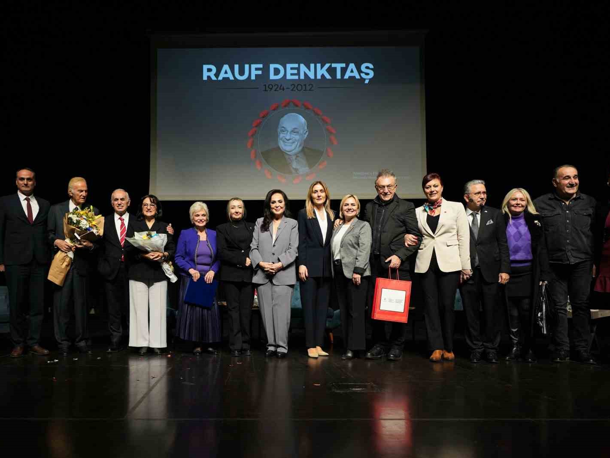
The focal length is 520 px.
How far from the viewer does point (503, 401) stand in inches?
107

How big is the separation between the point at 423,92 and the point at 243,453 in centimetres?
500

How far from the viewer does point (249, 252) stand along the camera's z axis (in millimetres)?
4335

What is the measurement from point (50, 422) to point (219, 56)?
4.72 metres

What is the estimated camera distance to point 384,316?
154 inches

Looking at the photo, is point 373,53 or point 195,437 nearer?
point 195,437

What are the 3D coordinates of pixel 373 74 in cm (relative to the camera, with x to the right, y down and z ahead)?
(81, -182, 605)

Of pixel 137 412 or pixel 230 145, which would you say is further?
pixel 230 145

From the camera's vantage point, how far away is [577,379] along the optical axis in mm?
3294

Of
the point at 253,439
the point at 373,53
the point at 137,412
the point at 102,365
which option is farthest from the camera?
the point at 373,53

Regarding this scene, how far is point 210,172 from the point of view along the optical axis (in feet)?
20.1

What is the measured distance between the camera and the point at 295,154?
610 cm

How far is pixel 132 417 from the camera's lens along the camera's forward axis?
249cm

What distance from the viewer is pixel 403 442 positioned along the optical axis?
83.1 inches

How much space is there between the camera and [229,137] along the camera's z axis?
20.1 feet

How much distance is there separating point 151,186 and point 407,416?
4470 millimetres

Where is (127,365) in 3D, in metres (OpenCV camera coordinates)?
(-1.31, 1.00, 3.84)

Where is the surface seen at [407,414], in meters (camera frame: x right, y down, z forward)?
(0.50, 0.91, 2.52)

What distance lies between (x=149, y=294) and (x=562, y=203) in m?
3.45

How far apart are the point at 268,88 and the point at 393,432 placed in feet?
15.4

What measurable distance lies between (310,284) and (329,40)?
3.28 metres

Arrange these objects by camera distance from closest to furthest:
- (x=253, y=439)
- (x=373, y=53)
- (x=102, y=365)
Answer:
(x=253, y=439) → (x=102, y=365) → (x=373, y=53)

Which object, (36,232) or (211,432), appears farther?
(36,232)
